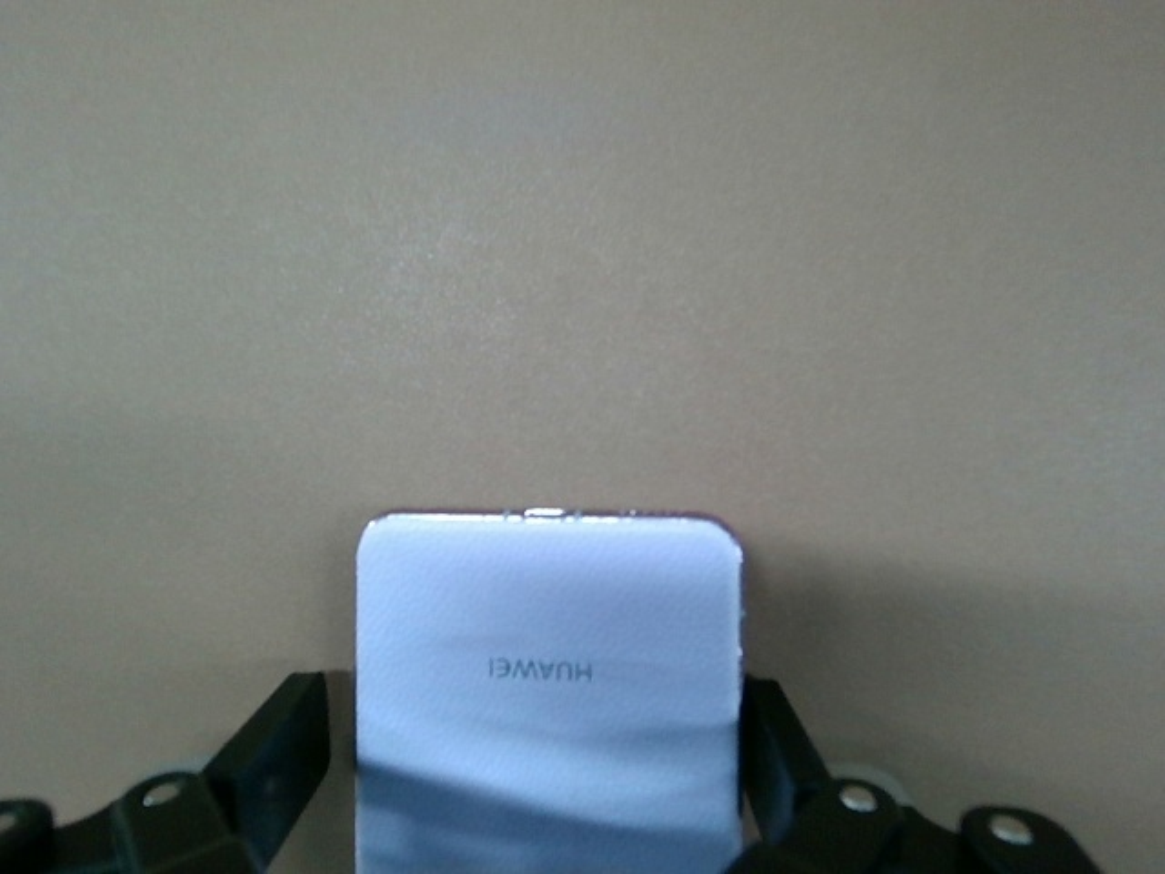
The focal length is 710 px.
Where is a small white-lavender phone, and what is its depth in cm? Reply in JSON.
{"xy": [548, 654], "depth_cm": 12.7}
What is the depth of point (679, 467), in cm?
15.1
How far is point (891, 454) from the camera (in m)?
0.148
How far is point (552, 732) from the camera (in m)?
0.127
